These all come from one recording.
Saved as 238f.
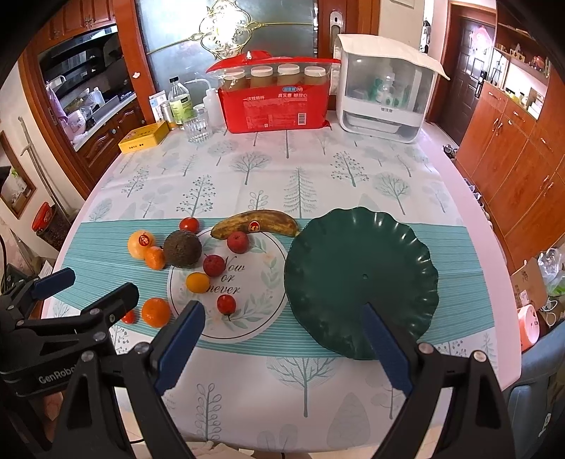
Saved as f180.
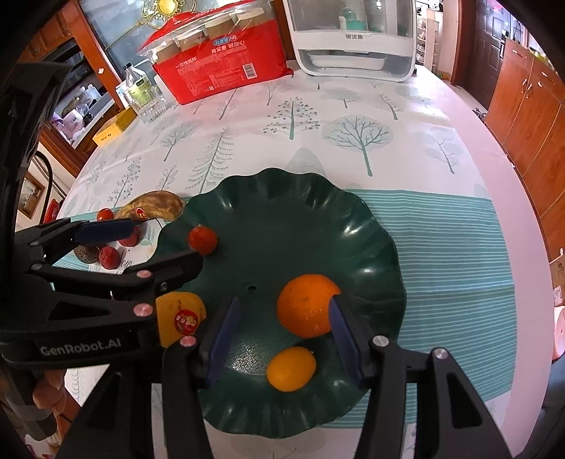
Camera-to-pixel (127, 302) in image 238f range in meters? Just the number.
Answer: 0.115
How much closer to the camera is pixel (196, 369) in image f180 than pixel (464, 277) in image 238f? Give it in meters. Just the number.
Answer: 0.231
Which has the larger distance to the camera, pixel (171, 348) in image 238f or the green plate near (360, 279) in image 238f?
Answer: green plate near (360, 279) in image 238f
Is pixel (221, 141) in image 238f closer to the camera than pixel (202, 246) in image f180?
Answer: no
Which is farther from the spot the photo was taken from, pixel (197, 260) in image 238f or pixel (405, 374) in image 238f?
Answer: pixel (197, 260) in image 238f
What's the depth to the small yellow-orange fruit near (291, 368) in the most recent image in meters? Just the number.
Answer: 0.128
